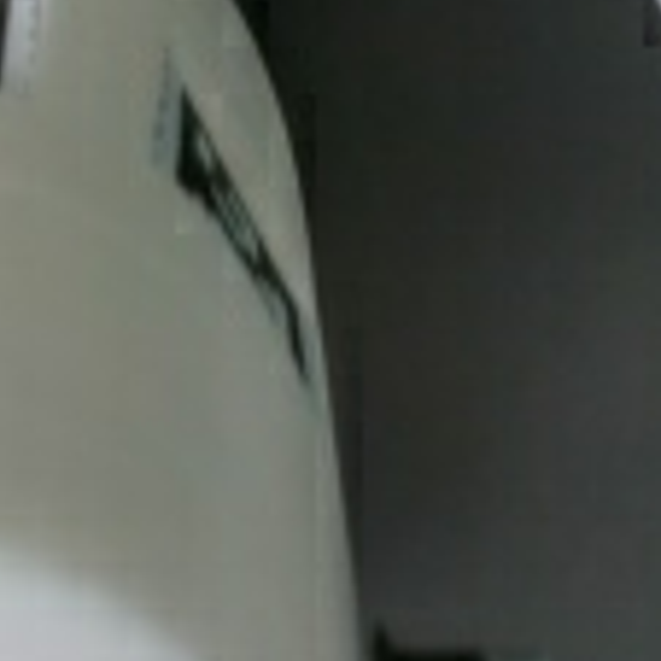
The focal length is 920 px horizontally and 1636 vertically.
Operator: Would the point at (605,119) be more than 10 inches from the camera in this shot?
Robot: Nope
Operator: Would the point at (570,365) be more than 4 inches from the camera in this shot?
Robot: Yep
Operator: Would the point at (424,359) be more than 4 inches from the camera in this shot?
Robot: Yep
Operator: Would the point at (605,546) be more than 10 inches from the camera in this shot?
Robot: Nope
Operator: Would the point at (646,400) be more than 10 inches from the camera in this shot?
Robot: Nope
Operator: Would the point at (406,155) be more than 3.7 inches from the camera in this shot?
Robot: Yep
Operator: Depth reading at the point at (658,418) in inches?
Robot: 6.4
